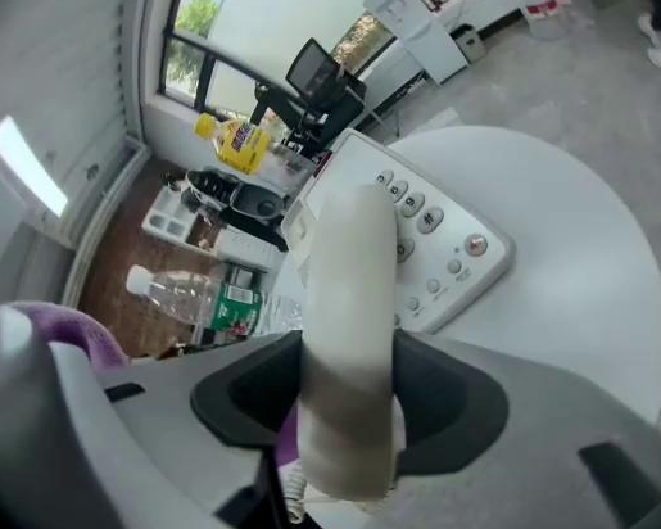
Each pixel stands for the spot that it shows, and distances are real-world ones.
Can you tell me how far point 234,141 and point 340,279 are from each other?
8.58 inches

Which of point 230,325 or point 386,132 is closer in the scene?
point 230,325

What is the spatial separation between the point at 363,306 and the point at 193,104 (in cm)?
341.6

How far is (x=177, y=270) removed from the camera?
8.492ft

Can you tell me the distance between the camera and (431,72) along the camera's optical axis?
896 mm

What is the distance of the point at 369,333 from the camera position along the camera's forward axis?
85 millimetres

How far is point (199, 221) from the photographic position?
8.718ft

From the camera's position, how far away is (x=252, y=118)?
208.7 cm

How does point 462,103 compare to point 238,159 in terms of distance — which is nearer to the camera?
point 238,159

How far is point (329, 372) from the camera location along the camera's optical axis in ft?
0.287

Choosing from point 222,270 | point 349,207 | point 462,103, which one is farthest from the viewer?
point 222,270

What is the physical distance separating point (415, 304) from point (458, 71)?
1.840 metres

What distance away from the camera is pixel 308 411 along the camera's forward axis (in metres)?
0.093

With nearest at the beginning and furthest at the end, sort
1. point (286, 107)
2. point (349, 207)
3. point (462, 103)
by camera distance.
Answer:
point (349, 207) < point (462, 103) < point (286, 107)

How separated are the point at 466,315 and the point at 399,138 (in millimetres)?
1588

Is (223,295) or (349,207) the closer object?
(349,207)

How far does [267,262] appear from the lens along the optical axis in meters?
2.808

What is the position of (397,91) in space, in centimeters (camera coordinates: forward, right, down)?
(128.8, 60.4, -158.0)

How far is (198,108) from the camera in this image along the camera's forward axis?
1.881m

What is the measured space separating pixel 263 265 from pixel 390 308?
112.95 inches

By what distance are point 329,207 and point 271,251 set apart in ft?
9.490

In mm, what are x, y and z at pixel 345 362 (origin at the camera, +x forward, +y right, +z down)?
(85, 7, 45)

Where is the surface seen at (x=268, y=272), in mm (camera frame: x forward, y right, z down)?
(2837, -918, 134)
